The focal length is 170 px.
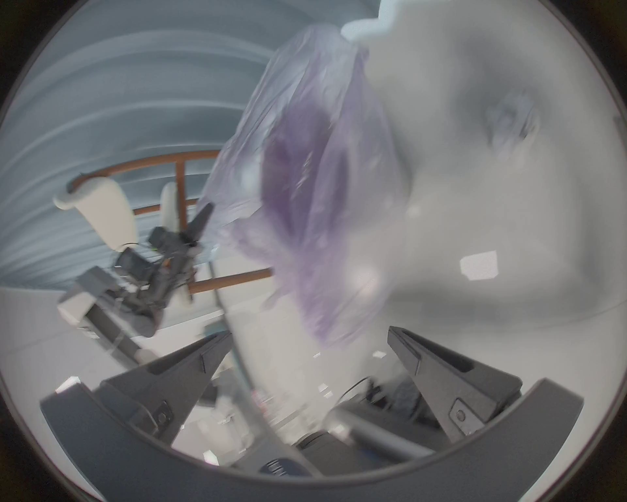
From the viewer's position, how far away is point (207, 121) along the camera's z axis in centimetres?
43.6
